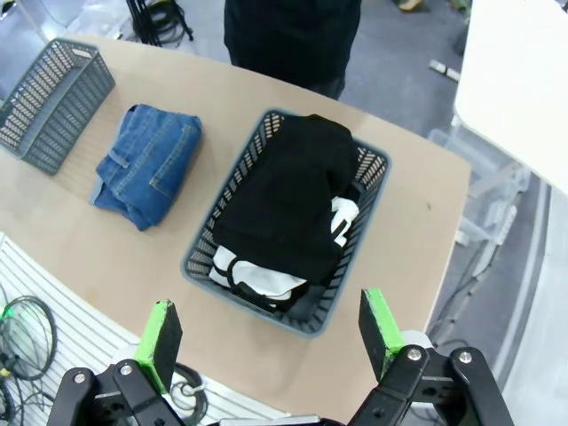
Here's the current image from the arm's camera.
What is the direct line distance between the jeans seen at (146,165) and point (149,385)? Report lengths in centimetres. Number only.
51.9
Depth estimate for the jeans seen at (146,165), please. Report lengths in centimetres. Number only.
53.6
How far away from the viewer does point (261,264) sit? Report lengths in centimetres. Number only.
40.7
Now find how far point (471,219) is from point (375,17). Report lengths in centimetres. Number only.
146.9
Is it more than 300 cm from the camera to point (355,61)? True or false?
false
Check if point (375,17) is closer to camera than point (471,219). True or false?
false
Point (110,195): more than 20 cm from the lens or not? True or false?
true
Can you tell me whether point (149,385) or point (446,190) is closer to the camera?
point (149,385)
